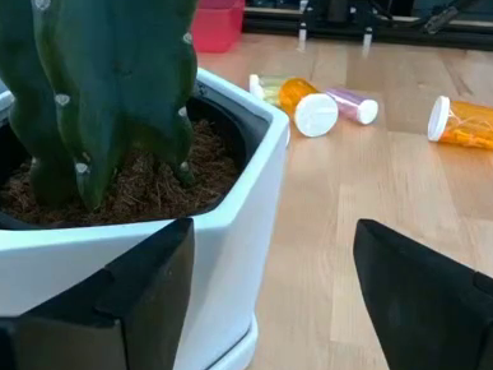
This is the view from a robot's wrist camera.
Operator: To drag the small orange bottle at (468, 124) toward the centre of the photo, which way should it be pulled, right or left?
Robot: Left
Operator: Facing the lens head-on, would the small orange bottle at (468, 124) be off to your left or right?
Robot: Left
